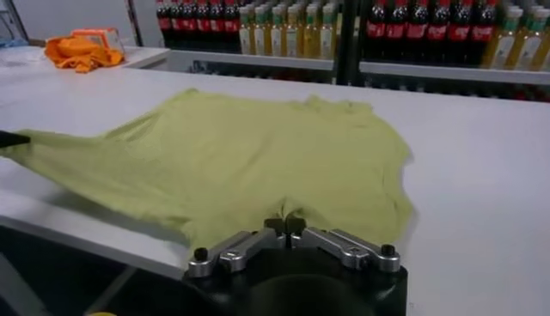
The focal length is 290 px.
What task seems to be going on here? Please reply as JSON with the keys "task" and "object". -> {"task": "spreading out or folding clothing", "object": "green garment"}
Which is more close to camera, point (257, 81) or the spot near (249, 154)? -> The spot near (249, 154) is closer.
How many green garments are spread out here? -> One
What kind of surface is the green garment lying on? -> A white tabletop
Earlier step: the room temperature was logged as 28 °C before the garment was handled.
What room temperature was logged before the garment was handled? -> 28 °C
